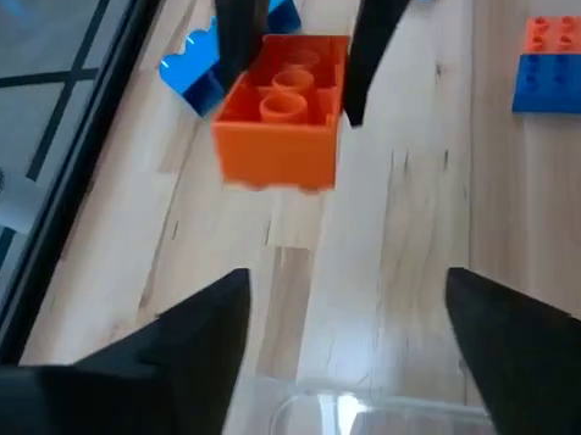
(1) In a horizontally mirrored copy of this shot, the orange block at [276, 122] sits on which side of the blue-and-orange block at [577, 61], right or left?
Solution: Right
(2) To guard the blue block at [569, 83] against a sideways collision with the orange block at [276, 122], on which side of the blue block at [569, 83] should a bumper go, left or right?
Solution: Left
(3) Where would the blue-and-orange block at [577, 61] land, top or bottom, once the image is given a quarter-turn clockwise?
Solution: Bottom
